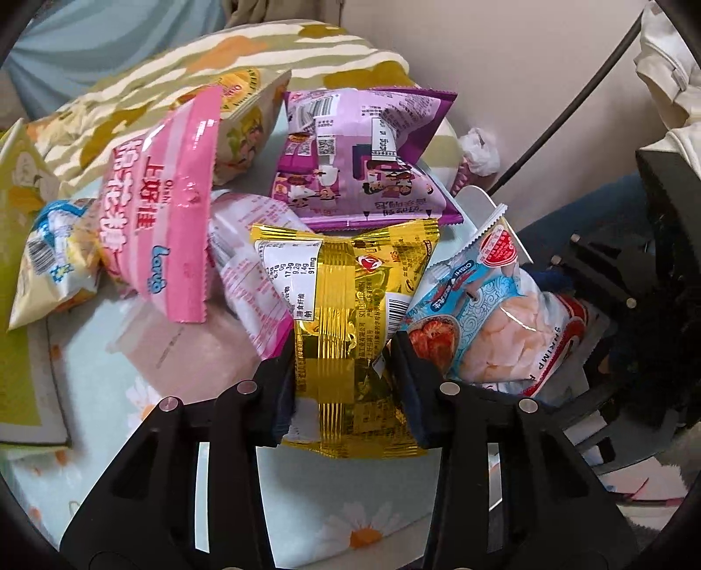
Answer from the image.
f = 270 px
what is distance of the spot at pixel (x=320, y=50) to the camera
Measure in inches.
Maybe 24.3in.

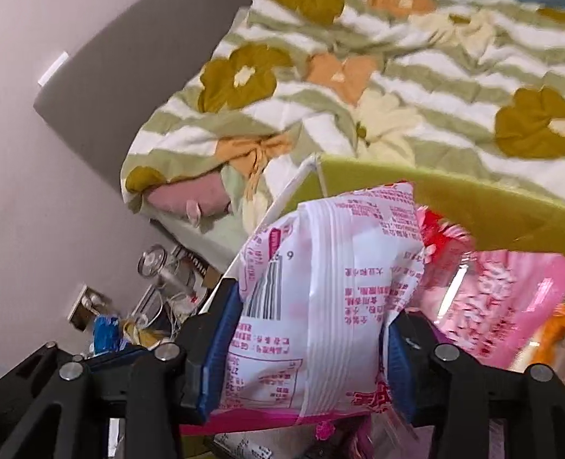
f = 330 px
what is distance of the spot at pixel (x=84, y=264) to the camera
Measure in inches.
Maybe 42.7in.

